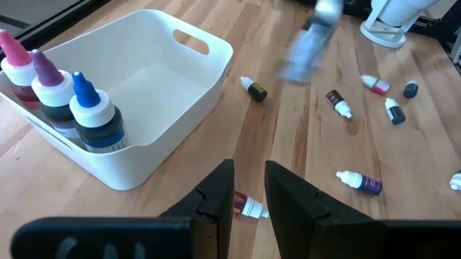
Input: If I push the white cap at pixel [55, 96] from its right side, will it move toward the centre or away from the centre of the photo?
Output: Away from the centre
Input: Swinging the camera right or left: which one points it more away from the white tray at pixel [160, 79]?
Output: Right
